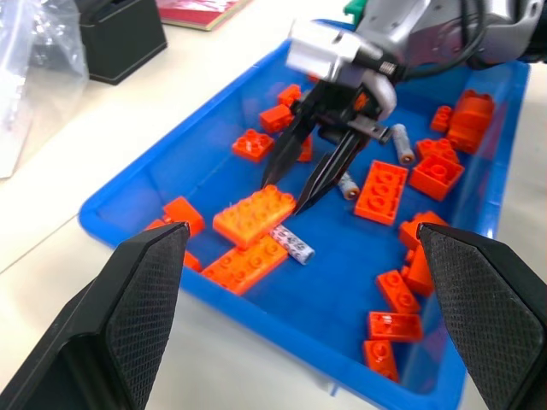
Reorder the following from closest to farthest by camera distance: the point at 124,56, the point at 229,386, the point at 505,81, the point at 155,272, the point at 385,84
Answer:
the point at 155,272 → the point at 229,386 → the point at 385,84 → the point at 505,81 → the point at 124,56

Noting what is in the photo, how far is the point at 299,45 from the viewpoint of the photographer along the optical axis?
19.0 centimetres

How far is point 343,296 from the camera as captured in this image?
0.738 ft

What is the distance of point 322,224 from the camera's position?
0.863 feet

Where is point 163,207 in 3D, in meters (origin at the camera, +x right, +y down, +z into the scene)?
(-0.085, 0.000, 0.258)

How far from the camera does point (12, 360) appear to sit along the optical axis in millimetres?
211

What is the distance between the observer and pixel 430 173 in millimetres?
271

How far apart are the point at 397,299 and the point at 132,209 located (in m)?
0.189

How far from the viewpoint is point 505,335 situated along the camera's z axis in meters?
0.063

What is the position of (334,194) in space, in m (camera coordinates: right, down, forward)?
(0.050, -0.011, 0.281)

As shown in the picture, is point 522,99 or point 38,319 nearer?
point 38,319

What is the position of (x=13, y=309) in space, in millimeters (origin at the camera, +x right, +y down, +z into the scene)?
(-185, 72, 234)

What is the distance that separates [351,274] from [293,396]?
0.087 m

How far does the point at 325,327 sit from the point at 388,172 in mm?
144

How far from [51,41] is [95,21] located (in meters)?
0.060

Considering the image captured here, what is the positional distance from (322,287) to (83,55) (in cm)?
35.4

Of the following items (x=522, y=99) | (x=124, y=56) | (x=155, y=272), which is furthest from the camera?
(x=124, y=56)

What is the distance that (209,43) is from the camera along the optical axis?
0.498 meters

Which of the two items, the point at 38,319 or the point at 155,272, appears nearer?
the point at 155,272

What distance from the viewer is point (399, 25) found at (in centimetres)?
22.5

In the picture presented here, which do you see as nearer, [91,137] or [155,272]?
[155,272]

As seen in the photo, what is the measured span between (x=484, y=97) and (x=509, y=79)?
0.026 metres

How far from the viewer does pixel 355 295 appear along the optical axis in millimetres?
225
